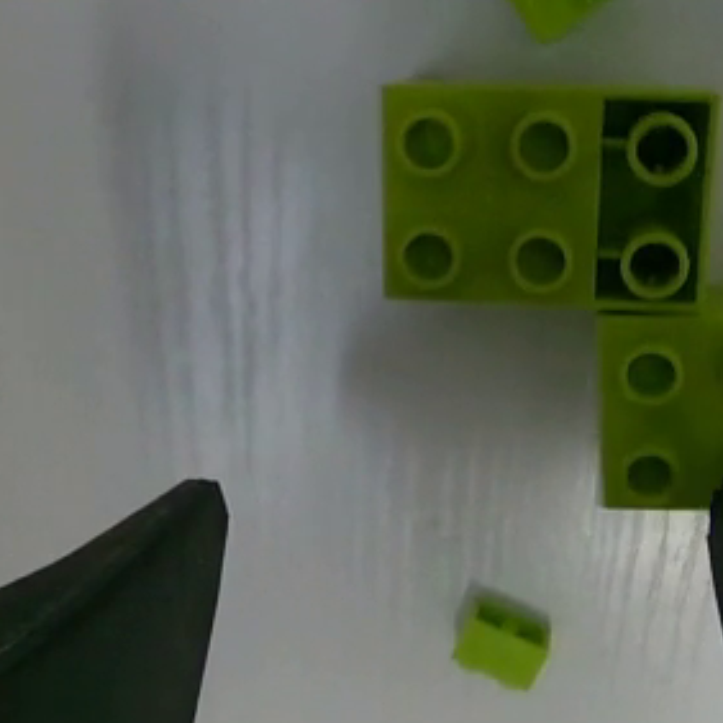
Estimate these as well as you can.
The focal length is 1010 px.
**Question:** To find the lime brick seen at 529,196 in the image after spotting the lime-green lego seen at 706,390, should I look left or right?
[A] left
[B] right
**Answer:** A

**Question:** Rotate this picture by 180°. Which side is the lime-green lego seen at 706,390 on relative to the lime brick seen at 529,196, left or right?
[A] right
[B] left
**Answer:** B

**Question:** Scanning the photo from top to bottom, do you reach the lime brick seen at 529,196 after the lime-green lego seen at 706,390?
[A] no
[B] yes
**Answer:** A

